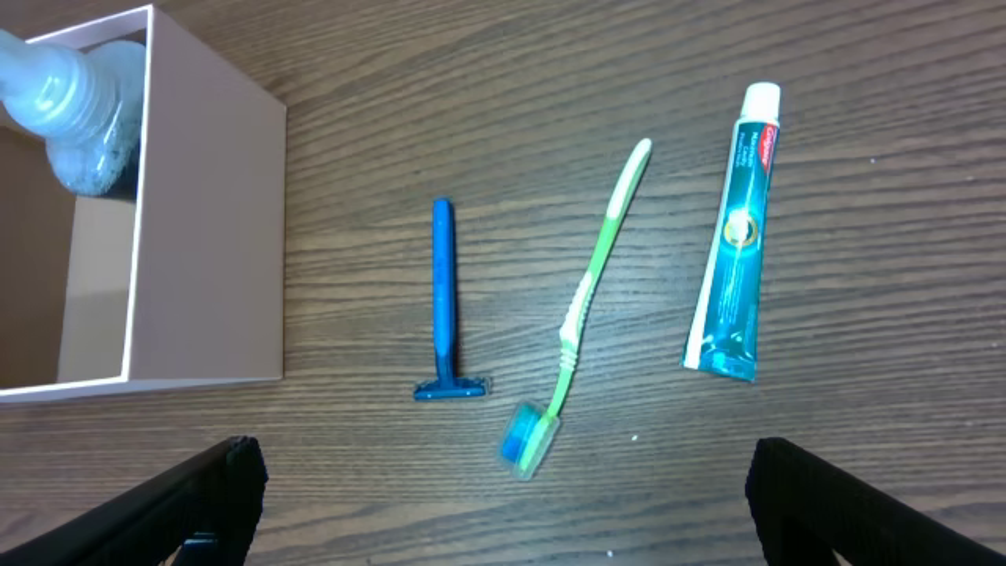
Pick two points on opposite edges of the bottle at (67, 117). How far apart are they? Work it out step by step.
Real size ≈ 6.6 cm
Edges: (63, 185), (73, 48)
Apparent size = √((73 - 63)² + (185 - 48)²) = 137 px
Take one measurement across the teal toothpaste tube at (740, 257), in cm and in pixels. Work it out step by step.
Real size ≈ 14.6 cm
Edges: (718, 373), (775, 85)
Apparent size = √((775 - 718)² + (373 - 85)²) = 294 px
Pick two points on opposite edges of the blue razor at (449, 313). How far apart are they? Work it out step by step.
Real size ≈ 11.0 cm
Edges: (449, 203), (449, 398)
Apparent size = 398 - 203 = 195 px
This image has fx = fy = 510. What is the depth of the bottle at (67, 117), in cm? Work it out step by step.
Distance = focal length × real size / apparent size = 510 × 6.6 / 137 = 24.6 cm
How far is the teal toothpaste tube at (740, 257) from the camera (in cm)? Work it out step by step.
Distance = focal length × real size / apparent size = 510 × 14.6 / 294 = 25.3 cm
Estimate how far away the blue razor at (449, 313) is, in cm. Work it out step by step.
Distance = focal length × real size / apparent size = 510 × 11.0 / 195 = 28.8 cm
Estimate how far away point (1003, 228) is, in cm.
23.2
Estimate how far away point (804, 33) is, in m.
0.271
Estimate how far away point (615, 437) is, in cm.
25.8
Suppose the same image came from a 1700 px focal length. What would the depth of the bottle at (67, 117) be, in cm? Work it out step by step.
Distance = focal length × real size / apparent size = 1700 × 6.6 / 137 = 81.9 cm
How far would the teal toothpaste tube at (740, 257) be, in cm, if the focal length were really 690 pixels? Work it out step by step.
Distance = focal length × real size / apparent size = 690 × 14.6 / 294 = 34.3 cm
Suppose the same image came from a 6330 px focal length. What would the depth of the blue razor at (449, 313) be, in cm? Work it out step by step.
Distance = focal length × real size / apparent size = 6330 × 11.0 / 195 = 357.1 cm
